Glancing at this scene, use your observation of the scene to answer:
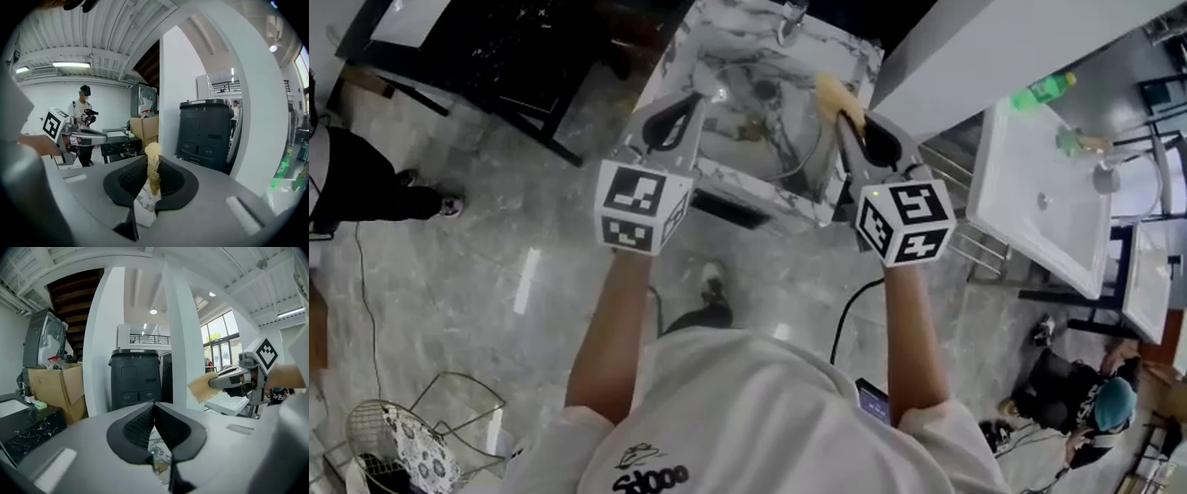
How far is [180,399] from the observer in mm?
697

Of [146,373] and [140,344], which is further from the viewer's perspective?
[140,344]

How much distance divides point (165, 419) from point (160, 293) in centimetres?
576.1

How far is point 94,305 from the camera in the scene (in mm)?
594

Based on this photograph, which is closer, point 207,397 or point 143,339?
point 207,397

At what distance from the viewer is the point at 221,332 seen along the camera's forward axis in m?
4.50

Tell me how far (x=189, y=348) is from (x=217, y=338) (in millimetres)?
6505

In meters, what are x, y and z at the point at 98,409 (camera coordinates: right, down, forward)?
(-0.557, 0.396, 0.696)

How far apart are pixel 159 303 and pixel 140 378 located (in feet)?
18.86

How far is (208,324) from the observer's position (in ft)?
17.54

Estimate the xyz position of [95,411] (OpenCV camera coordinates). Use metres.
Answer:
(-0.550, 0.400, 0.642)

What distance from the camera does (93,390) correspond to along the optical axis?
2.136 ft

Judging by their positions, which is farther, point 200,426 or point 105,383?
point 105,383

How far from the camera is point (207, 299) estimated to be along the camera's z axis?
3469 millimetres

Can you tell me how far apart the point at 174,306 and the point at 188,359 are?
1.799 ft

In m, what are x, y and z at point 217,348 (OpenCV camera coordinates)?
(4.800, -1.604, 5.093)

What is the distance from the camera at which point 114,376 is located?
0.78m

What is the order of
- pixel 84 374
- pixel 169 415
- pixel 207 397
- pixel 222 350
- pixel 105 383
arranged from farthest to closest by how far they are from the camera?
1. pixel 222 350
2. pixel 105 383
3. pixel 84 374
4. pixel 207 397
5. pixel 169 415

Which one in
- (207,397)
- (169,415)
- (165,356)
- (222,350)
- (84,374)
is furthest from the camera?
(222,350)

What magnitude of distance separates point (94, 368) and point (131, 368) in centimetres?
36.1

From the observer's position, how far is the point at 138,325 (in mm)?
5335

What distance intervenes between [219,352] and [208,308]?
3.25 meters

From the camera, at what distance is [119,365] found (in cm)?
77.1
